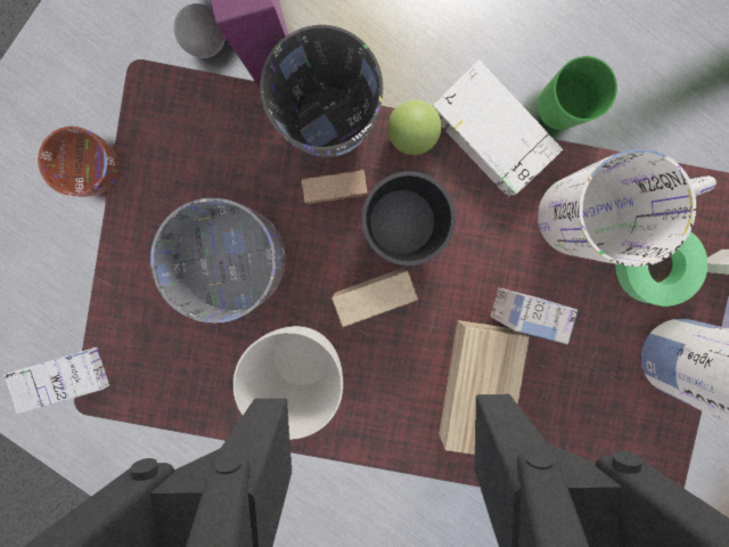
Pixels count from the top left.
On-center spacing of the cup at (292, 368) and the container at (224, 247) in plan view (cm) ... 10.4
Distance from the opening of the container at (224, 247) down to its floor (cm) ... 5.1
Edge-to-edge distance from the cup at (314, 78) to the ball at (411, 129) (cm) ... 1.4
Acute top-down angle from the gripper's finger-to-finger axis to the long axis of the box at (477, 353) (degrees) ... 80
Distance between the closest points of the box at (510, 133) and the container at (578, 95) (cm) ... 1.3
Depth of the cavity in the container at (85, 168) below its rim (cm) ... 1.8
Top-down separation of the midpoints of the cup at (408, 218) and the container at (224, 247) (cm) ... 14.9
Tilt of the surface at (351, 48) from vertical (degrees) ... 3
